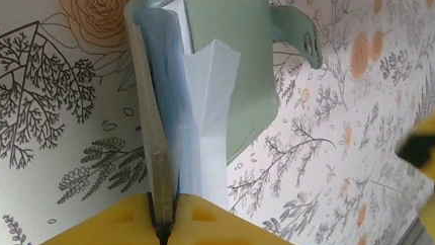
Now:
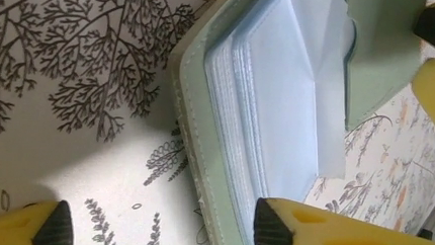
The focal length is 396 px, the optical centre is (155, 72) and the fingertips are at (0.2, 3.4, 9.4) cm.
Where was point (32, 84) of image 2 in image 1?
out of view
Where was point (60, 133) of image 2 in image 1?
out of view
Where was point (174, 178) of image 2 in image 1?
[87, 198]
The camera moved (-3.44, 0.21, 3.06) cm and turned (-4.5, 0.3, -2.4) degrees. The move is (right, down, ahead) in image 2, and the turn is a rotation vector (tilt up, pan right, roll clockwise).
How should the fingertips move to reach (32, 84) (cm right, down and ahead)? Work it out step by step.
Match in image 1: out of view, so can't triangulate
Estimated depth ≈ 8.3 cm
Right of the camera = (x - centre x) · depth / focal length = (32 - 155) · 8.3 / 396 = -2.6 cm
Down from the camera = (y - centre y) · depth / focal length = (84 - 72) · 8.3 / 396 = 0.3 cm
From the fingertips = (right, down, depth) - fingertips = (-2.6, 0.3, 8.3) - (0.2, 3.4, 9.4) = (-2.8, -3.1, -1.1) cm
Would closing now pinch that exact spot? no
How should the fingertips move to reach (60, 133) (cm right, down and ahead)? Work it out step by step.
Match in image 1: out of view, so can't triangulate
Estimated depth ≈ 9.0 cm
Right of the camera = (x - centre x) · depth / focal length = (60 - 155) · 9.0 / 396 = -2.2 cm
Down from the camera = (y - centre y) · depth / focal length = (133 - 72) · 9.0 / 396 = 1.4 cm
From the fingertips = (right, down, depth) - fingertips = (-2.2, 1.4, 9.0) - (0.2, 3.4, 9.4) = (-2.4, -2.0, -0.4) cm
Would closing now pinch that exact spot? no
